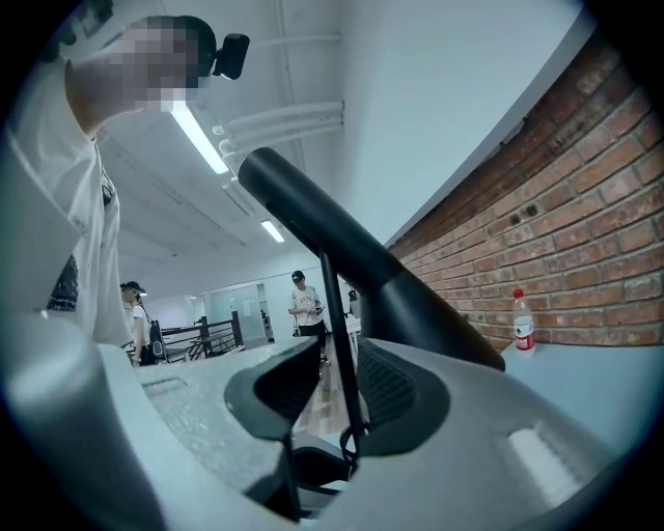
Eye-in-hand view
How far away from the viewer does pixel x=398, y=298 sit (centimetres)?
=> 11.2
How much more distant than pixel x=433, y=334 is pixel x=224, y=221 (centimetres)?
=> 331.3
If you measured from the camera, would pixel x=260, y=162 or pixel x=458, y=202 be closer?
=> pixel x=260, y=162
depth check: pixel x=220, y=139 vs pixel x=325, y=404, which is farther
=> pixel x=325, y=404
